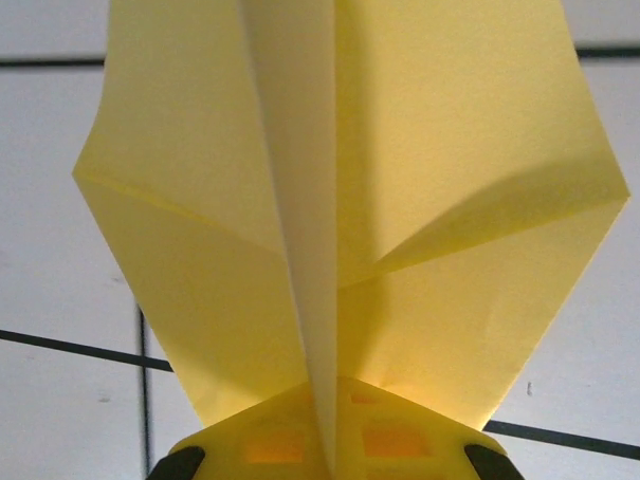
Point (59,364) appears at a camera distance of 0.158 meters.
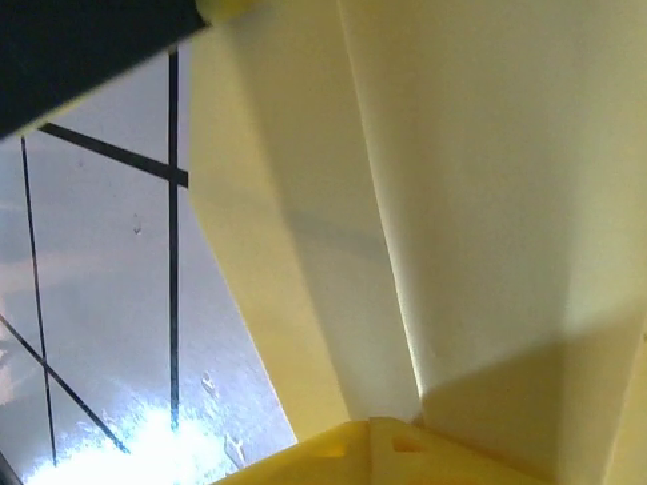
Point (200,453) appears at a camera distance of 0.141 meters.
